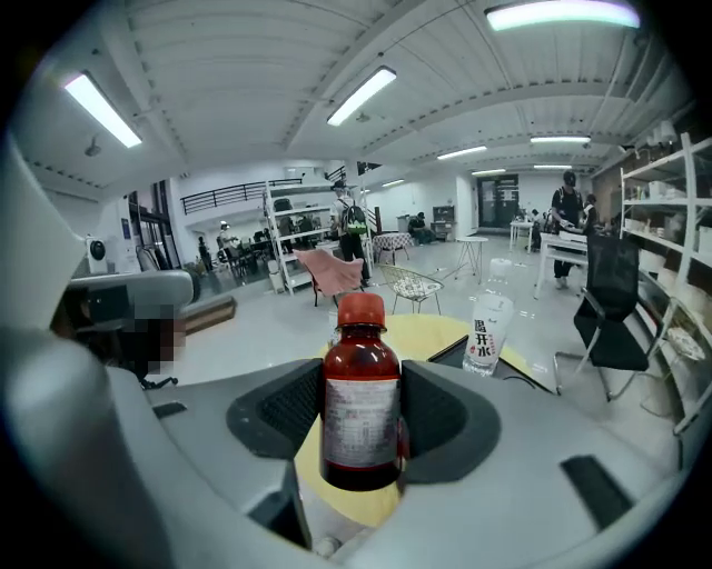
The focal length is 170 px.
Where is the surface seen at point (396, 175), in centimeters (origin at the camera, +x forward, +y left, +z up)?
(529.1, -126.1, 368.5)

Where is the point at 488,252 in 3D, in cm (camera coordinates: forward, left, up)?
(351.0, -313.9, 65.6)

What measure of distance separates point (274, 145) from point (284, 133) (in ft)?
1.378

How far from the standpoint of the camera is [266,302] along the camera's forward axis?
2.779 meters

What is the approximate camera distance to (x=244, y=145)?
227.7cm

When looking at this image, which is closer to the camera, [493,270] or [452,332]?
[493,270]

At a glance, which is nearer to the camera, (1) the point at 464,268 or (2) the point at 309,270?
(2) the point at 309,270

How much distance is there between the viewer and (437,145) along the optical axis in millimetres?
3346

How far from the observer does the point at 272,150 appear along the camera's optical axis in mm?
2624

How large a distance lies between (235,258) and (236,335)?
2.742 m

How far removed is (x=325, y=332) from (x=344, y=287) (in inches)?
22.76

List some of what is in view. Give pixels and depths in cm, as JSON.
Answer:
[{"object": "yellow table", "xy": [428, 335], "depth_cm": 49.7}]

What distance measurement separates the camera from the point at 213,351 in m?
1.626

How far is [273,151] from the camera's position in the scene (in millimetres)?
2649

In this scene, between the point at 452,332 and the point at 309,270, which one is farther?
the point at 309,270

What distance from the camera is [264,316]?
2.352 meters

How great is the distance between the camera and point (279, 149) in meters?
2.691

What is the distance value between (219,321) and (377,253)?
3.547 m
